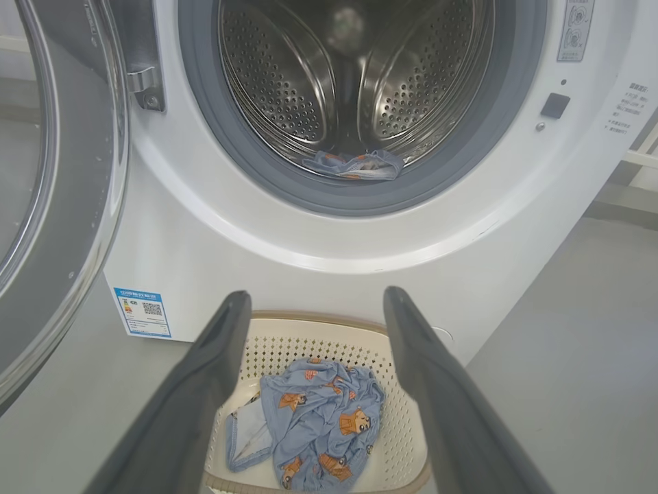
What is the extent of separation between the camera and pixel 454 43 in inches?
12.78

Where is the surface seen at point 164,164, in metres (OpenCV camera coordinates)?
(-0.174, -0.087, 0.354)

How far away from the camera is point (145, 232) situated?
1.316 ft

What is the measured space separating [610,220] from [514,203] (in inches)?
45.51

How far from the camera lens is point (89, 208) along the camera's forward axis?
24.7 centimetres

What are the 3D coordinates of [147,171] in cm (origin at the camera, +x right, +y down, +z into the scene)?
(-18.9, -7.8, 34.8)

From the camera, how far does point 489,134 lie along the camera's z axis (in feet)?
1.118

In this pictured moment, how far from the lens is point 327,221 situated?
415 mm

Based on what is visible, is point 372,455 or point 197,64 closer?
point 197,64

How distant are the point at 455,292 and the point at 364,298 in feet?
0.402

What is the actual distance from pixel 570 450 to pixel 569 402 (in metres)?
0.093

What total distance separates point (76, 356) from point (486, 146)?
63.5 cm

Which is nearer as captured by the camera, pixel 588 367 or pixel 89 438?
pixel 89 438

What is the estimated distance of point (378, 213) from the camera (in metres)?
0.408

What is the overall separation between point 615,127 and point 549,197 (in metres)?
0.086

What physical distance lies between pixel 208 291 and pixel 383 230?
0.250m

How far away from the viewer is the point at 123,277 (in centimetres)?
45.2

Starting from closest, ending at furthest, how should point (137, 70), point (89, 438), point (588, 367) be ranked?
point (137, 70) → point (89, 438) → point (588, 367)

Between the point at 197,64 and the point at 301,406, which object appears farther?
the point at 301,406

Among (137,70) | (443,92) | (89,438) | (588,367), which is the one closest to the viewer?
(137,70)

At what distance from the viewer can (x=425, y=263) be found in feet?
1.419

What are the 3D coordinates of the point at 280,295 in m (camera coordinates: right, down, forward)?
(-0.067, 0.067, 0.471)

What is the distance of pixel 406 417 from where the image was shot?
0.440 meters
